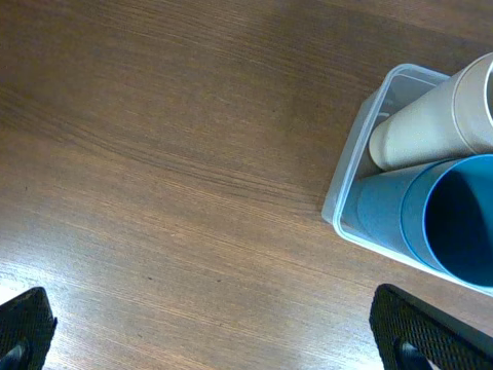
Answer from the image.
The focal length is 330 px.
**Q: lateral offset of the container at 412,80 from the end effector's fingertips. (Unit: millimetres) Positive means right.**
196

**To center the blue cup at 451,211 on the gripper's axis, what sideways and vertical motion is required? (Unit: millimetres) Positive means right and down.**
[225, 88]

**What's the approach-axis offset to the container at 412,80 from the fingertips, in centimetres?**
27.0

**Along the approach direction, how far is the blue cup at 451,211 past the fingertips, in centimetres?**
20.2

